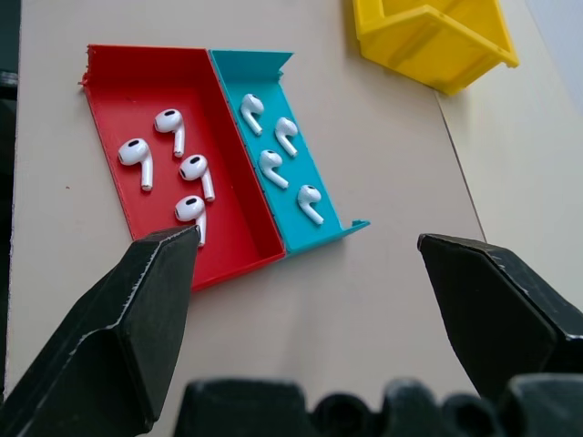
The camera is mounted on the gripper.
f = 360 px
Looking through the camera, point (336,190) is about 28.8 cm away.
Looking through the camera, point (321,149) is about 29.6 cm away.
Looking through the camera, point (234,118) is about 22.9 cm away.
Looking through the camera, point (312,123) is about 30.3 cm away.
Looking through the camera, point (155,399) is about 6.8 cm away.
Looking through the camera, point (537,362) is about 6.1 cm away.
